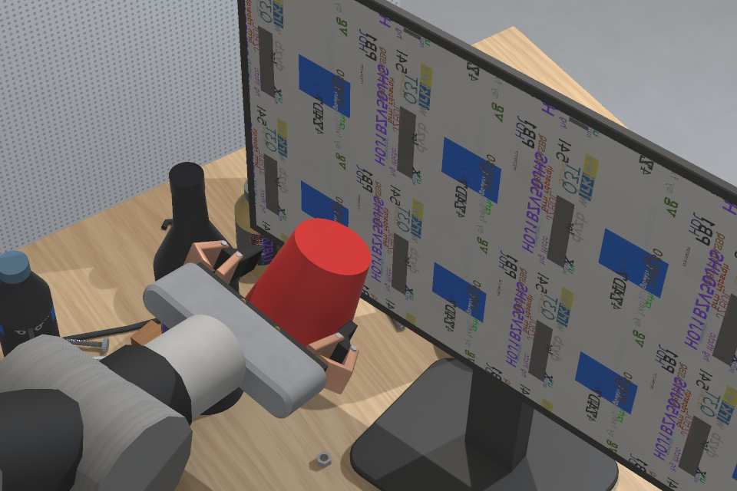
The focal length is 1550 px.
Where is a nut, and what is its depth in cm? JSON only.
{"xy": [324, 462], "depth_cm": 147.7}
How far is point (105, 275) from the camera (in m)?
1.64
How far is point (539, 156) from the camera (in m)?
1.15
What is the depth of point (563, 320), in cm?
125.4
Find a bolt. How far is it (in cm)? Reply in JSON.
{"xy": [92, 344], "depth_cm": 156.4}
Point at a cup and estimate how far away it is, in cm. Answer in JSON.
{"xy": [314, 280], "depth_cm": 116.1}
